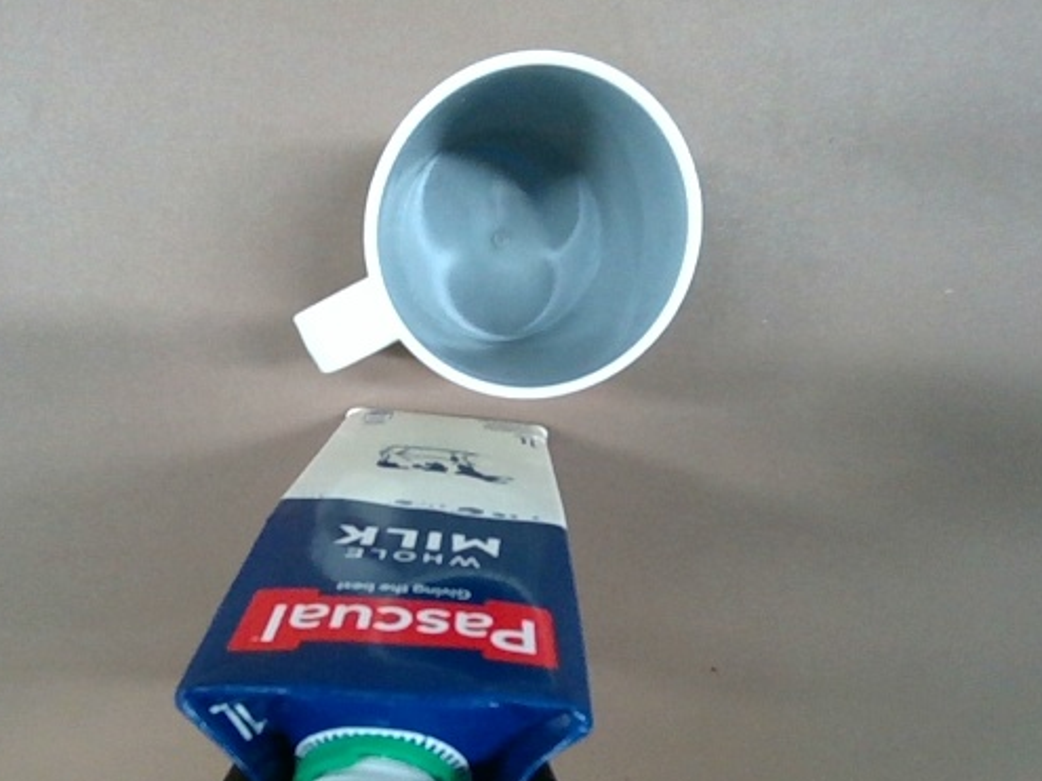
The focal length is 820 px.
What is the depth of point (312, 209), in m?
0.282
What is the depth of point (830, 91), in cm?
27.5
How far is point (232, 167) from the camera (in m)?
0.278
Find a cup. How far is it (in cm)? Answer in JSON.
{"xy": [533, 222], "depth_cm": 28.6}
